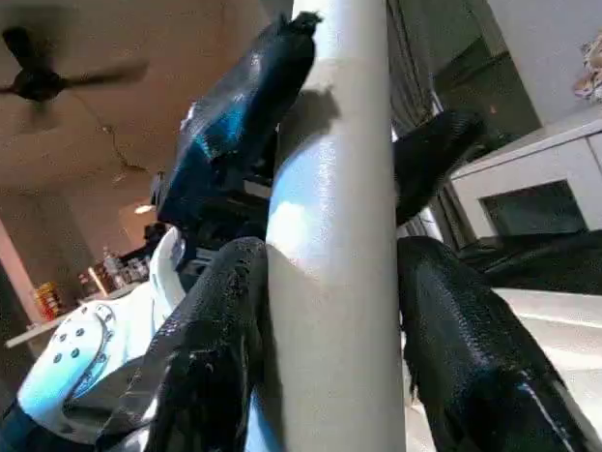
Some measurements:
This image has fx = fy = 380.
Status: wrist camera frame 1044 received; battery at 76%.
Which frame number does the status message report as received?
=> The status message reports that frame 1044 was received.
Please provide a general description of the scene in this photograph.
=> Black gripper fingers surround a smooth, pale cylindrical object that runs from the top to the bottom of the view. Behind them is an indoor room with a dark ceiling fan, a shelf holding assorted items on the left, and curtains and white furniture on the right.
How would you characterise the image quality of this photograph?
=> Somewhat grainy and soft.
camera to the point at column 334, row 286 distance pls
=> Along the camera's viewing axis, the point at column 334, row 286 is 91 mm out.
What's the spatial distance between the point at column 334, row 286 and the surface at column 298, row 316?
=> Measured point to point, the point at column 334, row 286 and the surface at column 298, row 316 are 11 mm apart.
